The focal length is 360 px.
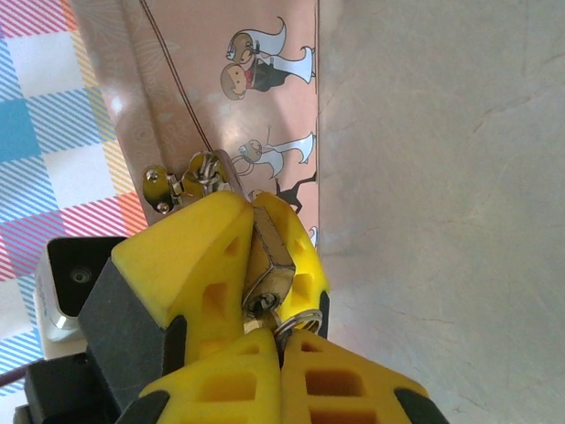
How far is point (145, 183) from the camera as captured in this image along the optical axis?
0.416ft

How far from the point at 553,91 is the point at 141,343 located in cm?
10.4

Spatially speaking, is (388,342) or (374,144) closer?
(374,144)

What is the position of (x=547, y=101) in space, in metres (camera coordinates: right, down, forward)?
(0.051, -0.021, 0.070)

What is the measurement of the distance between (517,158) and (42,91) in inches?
25.38

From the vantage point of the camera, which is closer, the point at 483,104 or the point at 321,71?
the point at 483,104

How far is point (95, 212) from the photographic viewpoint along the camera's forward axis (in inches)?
22.34

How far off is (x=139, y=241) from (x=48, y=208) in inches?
21.74

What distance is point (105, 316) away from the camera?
0.102 metres

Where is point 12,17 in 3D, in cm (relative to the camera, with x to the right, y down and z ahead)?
(-40.1, -28.8, 52.3)

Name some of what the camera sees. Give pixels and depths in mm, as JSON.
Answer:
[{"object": "key", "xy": [300, 315], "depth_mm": 107}, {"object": "padlock", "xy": [271, 260], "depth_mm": 95}]

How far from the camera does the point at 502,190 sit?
8.4 centimetres

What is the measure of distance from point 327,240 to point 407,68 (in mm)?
109

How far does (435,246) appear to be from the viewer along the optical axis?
11.2 cm

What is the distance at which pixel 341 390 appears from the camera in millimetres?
72

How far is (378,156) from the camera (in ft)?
0.422

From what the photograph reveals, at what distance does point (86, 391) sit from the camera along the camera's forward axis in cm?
11.4

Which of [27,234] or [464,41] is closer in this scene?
[464,41]
